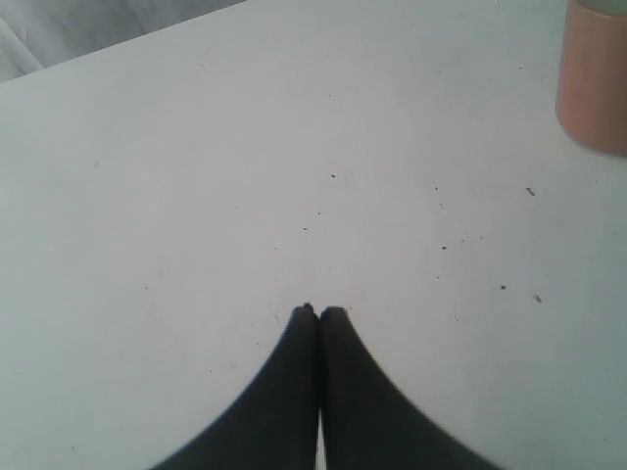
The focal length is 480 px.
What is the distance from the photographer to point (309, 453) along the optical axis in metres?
0.06

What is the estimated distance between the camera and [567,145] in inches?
12.12

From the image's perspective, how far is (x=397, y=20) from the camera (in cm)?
50.6

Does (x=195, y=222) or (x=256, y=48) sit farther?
(x=256, y=48)

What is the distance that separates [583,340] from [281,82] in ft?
1.18

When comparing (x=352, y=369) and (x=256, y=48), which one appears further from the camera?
(x=256, y=48)

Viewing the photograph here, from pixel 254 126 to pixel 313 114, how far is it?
56 millimetres

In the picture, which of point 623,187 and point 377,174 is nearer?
point 623,187

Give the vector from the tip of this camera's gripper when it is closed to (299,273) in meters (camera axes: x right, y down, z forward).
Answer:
(-0.009, 0.005, 0.178)

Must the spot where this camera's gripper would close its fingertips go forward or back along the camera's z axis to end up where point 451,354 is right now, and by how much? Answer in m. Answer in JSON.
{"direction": "forward", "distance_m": 0.115}

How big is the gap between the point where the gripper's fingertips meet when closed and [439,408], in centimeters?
12.8

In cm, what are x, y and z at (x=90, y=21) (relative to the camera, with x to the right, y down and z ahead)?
(-34.3, -29.9, 75.6)

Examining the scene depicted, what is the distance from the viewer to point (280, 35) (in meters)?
0.57

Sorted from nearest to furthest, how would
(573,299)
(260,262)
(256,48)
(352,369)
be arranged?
(352,369) → (573,299) → (260,262) → (256,48)

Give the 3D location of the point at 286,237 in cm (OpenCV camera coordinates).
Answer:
(-1.7, 1.6, 32.3)

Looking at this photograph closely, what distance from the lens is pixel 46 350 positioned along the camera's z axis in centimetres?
31.7

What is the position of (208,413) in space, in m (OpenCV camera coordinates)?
(-0.054, 0.104, 0.252)

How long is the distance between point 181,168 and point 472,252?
0.856 feet

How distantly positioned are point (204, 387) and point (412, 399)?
112mm

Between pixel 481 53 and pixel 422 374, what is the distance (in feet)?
0.96

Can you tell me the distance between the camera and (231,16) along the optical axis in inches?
26.53

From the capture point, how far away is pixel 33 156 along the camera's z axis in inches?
20.83

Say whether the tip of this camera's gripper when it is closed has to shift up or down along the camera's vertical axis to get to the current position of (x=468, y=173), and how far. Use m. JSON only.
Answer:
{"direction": "up", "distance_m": 0.058}

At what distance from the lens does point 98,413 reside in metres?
0.27

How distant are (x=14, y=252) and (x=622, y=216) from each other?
17.34 inches

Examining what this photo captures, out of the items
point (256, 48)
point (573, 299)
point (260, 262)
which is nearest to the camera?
point (573, 299)

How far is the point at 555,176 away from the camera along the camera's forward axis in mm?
292
